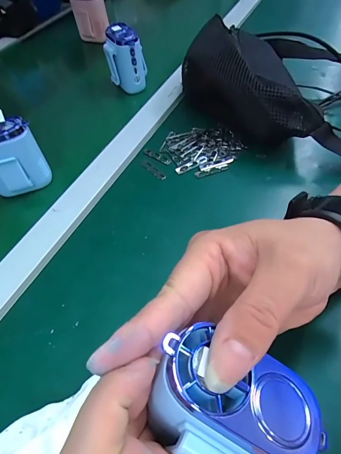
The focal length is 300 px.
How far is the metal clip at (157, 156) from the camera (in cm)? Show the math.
Opposite edges: (144, 149), (171, 162)
Physical span ≈ 3.8 cm
Apparent span = √((171 − 144)² + (162 − 149)²) = 30 px
Depth = focal length × physical span / apparent span = 300 × 3.8 / 30 = 38.0 cm
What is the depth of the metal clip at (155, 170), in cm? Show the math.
Opposite edges: (142, 161), (164, 179)
Physical span ≈ 3.5 cm
Apparent span = √((164 − 142)² + (179 − 161)²) = 28 px
Depth = focal length × physical span / apparent span = 300 × 3.5 / 28 = 37.5 cm
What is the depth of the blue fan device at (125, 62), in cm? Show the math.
Opposite edges: (115, 22), (134, 93)
Physical span ≈ 11.7 cm
Apparent span = √((134 − 115)² + (93 − 22)²) = 73 px
Depth = focal length × physical span / apparent span = 300 × 11.7 / 73 = 48.1 cm
